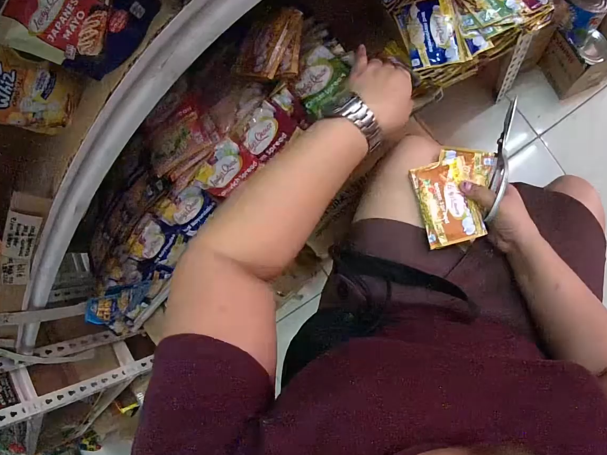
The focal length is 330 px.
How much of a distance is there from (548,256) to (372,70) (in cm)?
31.5

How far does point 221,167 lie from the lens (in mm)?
460

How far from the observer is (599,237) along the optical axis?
0.33 metres

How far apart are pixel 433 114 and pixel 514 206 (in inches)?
24.23

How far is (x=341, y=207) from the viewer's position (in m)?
0.50

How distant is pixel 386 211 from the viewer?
17.70 inches

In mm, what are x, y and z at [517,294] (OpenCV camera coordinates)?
(260, 85, 331)

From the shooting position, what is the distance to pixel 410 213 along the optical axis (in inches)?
16.67

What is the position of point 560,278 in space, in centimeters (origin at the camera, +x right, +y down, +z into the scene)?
(29.4, 6.1, 28.6)

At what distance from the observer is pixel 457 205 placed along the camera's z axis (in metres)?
0.37

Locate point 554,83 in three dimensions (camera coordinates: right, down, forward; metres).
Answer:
(0.728, -0.455, 0.688)

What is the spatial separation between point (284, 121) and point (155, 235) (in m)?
0.30

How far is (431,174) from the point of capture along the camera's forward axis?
0.39 m

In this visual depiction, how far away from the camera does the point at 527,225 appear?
330 millimetres

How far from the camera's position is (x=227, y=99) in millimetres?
427
